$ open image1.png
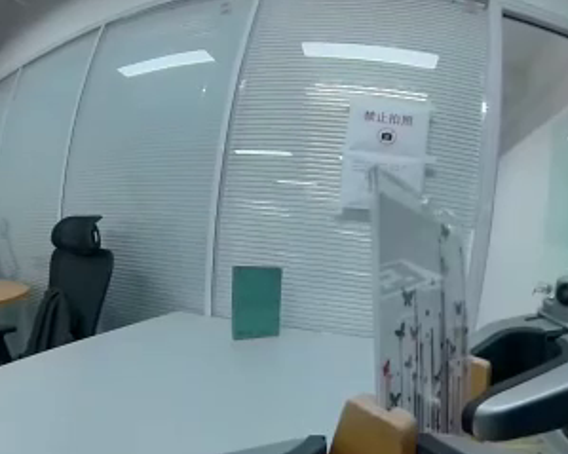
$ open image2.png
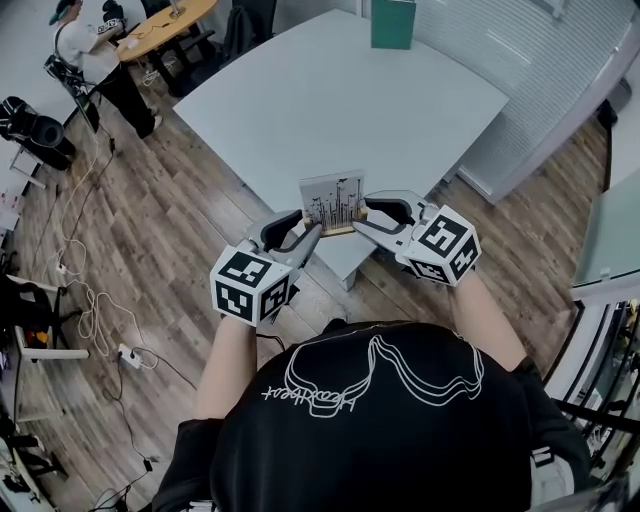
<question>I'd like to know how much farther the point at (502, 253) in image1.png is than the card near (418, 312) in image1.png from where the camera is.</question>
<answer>The gap is 116.7 cm.</answer>
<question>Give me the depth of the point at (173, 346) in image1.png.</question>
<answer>About 89.7 cm from the camera.</answer>
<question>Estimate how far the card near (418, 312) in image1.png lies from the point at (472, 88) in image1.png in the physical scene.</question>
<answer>roughly 136.1 cm</answer>
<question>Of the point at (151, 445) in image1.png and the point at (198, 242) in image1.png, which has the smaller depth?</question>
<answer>The point at (151, 445) in image1.png, by the look of it.</answer>
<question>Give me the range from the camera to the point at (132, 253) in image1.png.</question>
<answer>Roughly 149.8 cm.</answer>
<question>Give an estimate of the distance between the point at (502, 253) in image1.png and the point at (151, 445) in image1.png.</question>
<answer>~169.3 cm</answer>
